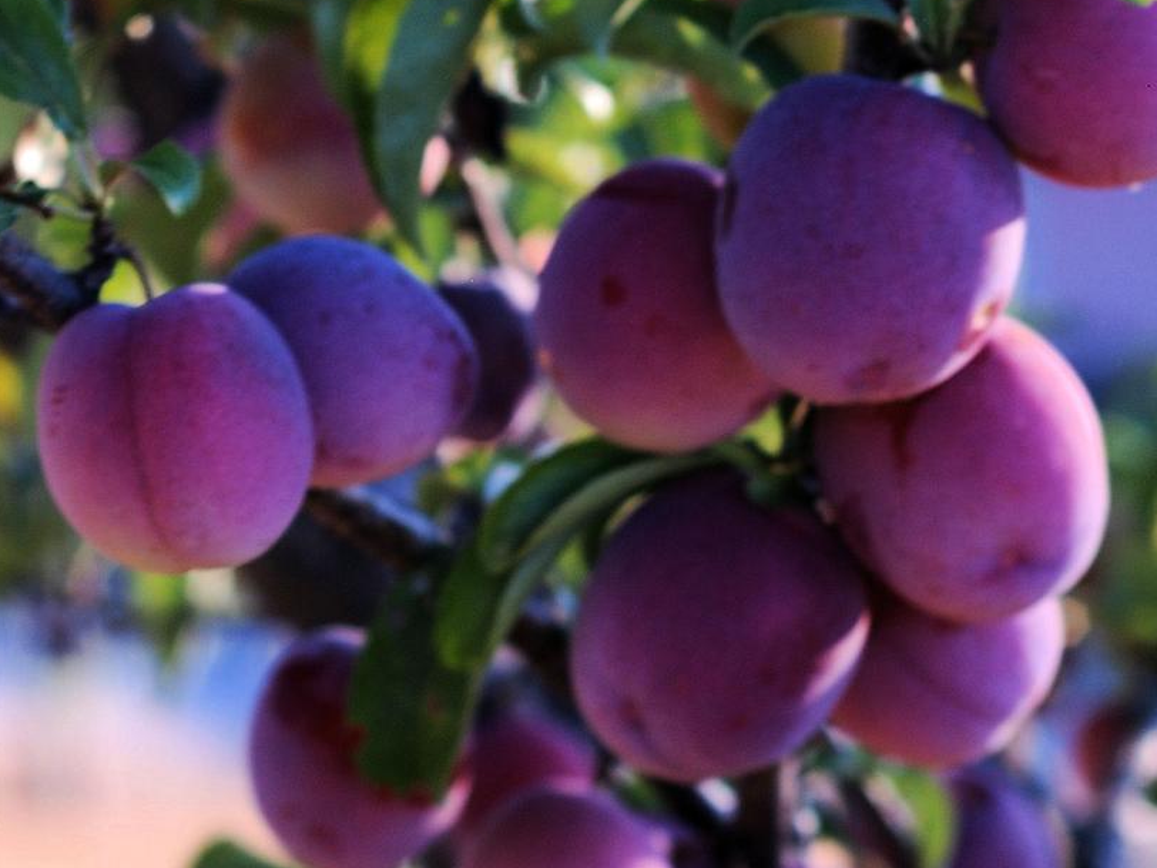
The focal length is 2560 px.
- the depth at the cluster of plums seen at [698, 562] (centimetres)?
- around 41.8 cm
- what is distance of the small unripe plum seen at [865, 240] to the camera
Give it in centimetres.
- around 37.6 cm
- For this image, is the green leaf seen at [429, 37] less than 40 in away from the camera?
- yes
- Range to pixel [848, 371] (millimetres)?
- around 379 mm
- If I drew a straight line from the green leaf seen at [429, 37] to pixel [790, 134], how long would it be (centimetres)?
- around 7.8 cm
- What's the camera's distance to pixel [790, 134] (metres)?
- around 0.381 m
